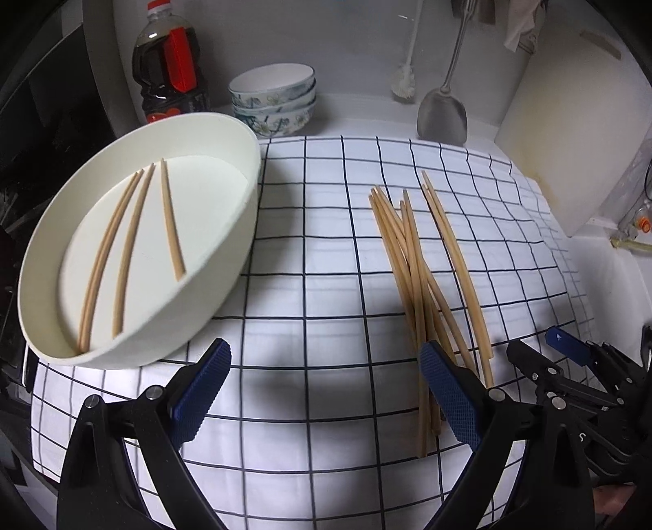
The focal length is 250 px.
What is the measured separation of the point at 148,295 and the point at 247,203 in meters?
0.115

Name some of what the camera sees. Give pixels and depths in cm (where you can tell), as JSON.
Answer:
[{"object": "dark sauce bottle", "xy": [167, 69]}, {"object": "steel spatula", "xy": [441, 114], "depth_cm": 29.3}, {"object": "white oval dish", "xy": [228, 228], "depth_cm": 13.1}, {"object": "white cloth", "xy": [326, 253], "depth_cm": 22.4}, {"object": "pale cutting board", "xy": [571, 122]}, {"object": "white brush", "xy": [405, 77], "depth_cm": 30.3}]

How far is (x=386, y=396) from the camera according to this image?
0.163m

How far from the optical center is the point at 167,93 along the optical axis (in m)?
0.211

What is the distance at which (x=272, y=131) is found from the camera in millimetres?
284

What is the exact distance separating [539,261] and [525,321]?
0.324 ft

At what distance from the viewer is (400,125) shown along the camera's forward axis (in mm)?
381

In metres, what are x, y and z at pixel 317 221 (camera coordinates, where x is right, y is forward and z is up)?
(-0.009, 0.243, 0.050)

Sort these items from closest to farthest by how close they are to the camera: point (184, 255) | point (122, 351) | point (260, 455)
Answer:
point (122, 351) < point (260, 455) < point (184, 255)

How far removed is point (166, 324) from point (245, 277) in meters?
0.095

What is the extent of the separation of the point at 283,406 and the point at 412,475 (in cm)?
11.0

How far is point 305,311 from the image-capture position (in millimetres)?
195

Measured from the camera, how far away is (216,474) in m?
0.121

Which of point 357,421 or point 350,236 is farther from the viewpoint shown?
point 350,236

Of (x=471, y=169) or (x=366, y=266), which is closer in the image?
(x=366, y=266)

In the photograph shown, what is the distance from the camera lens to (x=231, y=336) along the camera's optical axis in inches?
7.04

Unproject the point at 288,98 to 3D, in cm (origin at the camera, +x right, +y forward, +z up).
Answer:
(-4.6, 24.6, 20.9)

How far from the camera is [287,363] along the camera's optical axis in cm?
17.3
